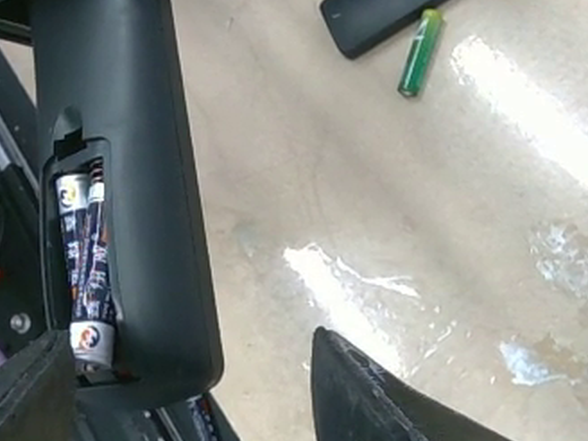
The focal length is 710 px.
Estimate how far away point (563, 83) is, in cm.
32.1
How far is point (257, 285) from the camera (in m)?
0.393
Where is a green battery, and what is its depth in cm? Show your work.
Location: (427, 33)
Edges: (407, 95), (434, 9)
Size in the image = sqrt((434 - 407)^2 + (95 - 9)^2) = 90 px
Physical size: about 4.4 cm
Distance = focal length * physical size / size in the image = 710 * 4.4 / 90 = 34.7 cm
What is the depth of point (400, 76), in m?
0.365
